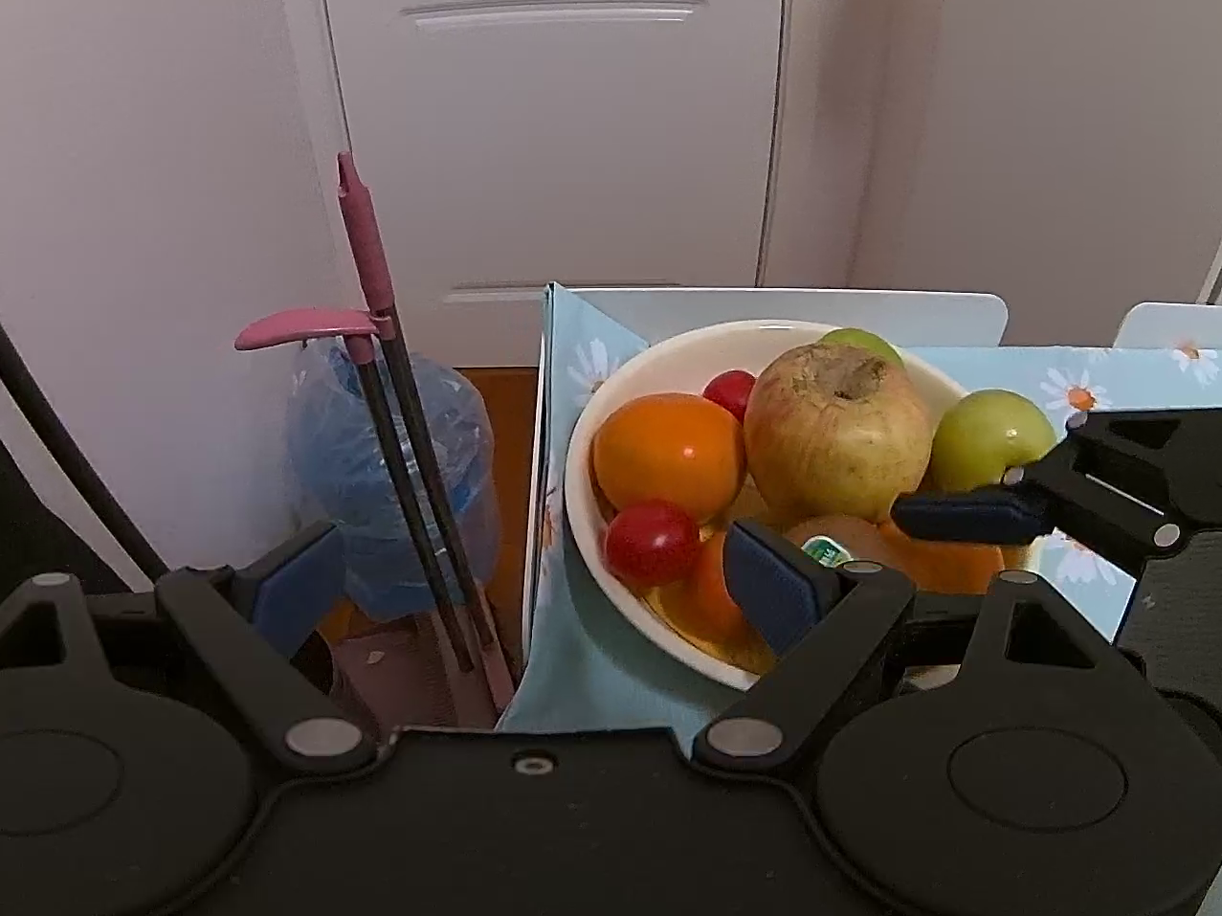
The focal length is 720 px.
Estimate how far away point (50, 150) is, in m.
0.535
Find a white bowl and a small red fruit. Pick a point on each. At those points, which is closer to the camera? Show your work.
White bowl: pixel (684, 361), depth: about 32.8 cm
Small red fruit: pixel (652, 543), depth: about 22.9 cm
Comparison: 22.9 < 32.8
Closer: small red fruit
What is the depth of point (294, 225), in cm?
114.7
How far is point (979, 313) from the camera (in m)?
0.348
